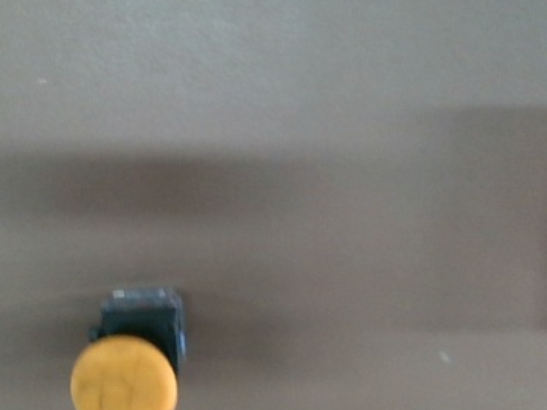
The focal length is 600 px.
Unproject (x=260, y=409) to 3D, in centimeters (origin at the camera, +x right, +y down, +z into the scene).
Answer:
(-0.7, 10.3, 30.1)

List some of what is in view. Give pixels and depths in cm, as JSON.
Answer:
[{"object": "button", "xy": [123, 385], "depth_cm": 20.7}]

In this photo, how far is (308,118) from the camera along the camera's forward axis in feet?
0.922

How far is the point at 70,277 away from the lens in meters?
0.274

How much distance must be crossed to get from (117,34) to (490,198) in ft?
0.624

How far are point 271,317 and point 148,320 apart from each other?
0.231ft

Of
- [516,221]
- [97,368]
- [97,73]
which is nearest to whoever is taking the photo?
[97,368]

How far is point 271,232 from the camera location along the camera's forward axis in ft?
0.941

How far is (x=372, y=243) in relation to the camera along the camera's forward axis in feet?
0.971

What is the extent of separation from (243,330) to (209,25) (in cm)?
14.3

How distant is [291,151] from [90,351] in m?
0.130

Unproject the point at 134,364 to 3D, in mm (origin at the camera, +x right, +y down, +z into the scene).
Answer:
(-49, 56, 206)

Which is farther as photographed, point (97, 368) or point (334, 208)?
point (334, 208)

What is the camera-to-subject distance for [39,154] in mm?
263

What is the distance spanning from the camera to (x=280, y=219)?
0.286 meters

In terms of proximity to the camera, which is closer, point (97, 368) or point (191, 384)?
point (97, 368)

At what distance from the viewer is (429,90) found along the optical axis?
11.35 inches

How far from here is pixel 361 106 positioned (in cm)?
28.4
